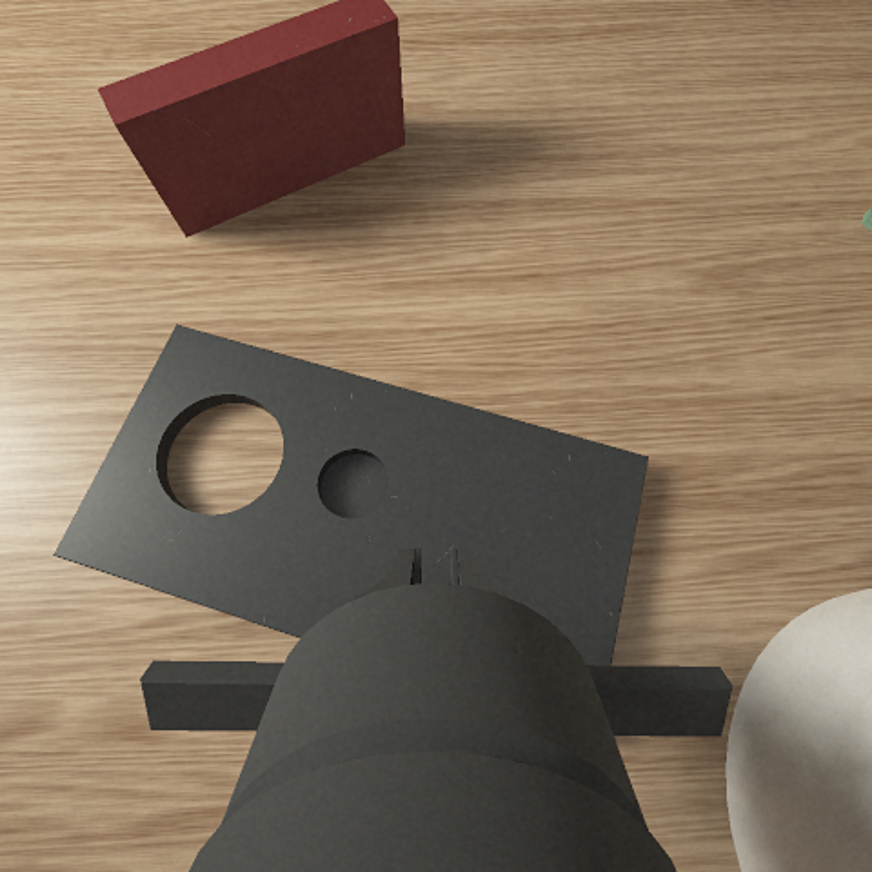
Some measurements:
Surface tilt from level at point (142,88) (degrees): 0
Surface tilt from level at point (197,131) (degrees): 90
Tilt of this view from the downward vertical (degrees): 20
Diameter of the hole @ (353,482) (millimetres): 27
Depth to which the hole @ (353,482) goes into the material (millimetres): 7
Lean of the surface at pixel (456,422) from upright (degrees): 90
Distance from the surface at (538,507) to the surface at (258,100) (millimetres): 197
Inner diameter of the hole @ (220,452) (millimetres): 50
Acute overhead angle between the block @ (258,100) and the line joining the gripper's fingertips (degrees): 30
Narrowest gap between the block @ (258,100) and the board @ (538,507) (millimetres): 53
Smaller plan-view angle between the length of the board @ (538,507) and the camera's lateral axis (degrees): 17
